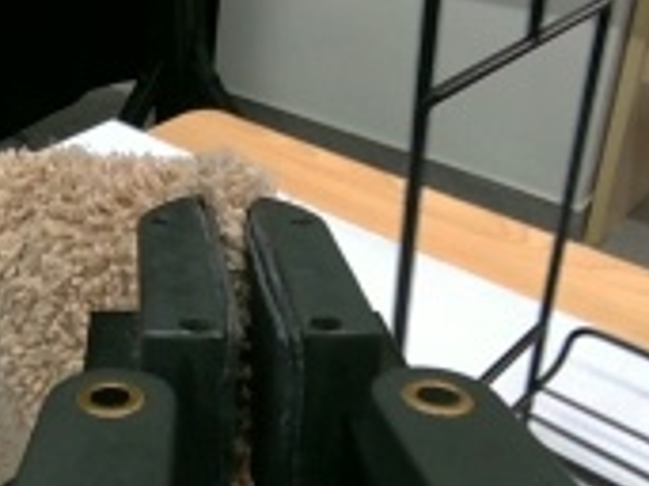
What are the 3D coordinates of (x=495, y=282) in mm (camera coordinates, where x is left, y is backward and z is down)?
(-94, -504, 22)

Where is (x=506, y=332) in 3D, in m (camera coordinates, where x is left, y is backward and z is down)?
(-0.088, -0.441, 0.044)

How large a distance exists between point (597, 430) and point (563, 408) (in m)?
0.017

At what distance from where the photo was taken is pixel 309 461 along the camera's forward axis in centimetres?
8.2

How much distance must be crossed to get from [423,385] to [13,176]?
10.4cm

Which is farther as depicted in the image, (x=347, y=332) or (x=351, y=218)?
(x=351, y=218)

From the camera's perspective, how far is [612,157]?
1521mm

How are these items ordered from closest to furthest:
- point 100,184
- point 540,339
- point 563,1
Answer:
point 100,184, point 540,339, point 563,1

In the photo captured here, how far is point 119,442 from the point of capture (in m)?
0.064

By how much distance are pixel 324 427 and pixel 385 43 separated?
159.9 centimetres

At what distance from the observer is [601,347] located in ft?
1.425

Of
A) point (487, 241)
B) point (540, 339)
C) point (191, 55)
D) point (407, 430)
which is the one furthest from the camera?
point (191, 55)

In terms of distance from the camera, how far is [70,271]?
5.25 inches

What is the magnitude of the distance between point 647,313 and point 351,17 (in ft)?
4.115

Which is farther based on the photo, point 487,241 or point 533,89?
point 533,89

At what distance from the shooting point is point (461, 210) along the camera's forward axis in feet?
1.875

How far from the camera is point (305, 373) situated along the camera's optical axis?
8.0 centimetres

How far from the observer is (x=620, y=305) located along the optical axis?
49.4 centimetres

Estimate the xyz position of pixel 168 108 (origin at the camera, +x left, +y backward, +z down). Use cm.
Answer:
(30.9, -160.6, -26.8)

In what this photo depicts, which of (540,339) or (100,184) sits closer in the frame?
(100,184)

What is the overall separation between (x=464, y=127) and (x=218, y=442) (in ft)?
5.146

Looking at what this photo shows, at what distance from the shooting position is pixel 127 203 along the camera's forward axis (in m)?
0.136

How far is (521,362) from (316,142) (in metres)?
1.373
